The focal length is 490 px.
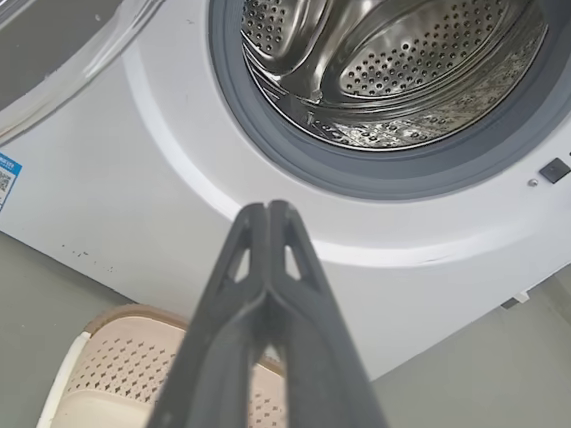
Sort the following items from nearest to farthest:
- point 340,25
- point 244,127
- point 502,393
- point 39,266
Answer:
1. point 244,127
2. point 39,266
3. point 340,25
4. point 502,393

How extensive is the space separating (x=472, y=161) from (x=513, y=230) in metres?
0.097

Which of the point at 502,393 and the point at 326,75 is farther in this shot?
the point at 502,393

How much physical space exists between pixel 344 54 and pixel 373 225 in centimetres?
39.1

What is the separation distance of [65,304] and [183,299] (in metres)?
0.148

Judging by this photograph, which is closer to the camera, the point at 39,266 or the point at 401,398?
the point at 39,266

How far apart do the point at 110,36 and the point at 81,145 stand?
0.283m

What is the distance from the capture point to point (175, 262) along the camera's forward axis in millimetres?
604

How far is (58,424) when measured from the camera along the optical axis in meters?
0.536

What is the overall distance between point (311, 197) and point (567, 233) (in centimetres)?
27.2

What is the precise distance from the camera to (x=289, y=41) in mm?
818

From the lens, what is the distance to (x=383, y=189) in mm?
532

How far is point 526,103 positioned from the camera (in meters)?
0.473

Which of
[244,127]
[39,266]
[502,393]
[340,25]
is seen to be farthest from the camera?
[502,393]

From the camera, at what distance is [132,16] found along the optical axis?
25.1 cm

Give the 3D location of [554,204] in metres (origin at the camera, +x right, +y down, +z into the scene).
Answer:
(0.280, -0.010, 0.518)

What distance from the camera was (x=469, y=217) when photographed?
0.544 meters

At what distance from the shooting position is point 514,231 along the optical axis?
53.9cm

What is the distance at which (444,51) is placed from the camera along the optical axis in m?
0.803

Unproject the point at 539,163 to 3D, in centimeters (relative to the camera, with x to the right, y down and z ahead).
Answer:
(25.5, -5.1, 49.8)

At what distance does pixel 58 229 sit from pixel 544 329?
1410 mm

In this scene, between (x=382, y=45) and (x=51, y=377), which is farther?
(x=382, y=45)

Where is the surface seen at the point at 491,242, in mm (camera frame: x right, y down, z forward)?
(225, 31, 547)
